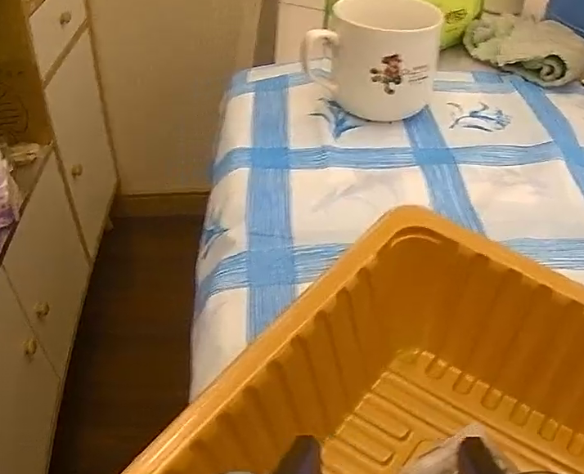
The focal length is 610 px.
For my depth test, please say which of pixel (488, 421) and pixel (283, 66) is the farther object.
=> Pixel (283, 66) is the farther one.
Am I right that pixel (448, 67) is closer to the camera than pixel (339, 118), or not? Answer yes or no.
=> no
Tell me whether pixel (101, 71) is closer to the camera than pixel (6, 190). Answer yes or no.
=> no
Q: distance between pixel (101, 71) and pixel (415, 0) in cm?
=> 100.2 centimeters or so.
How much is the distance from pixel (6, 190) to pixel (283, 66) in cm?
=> 50.7 centimeters or so.
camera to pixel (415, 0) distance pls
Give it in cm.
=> Depth: 46.2 centimeters.
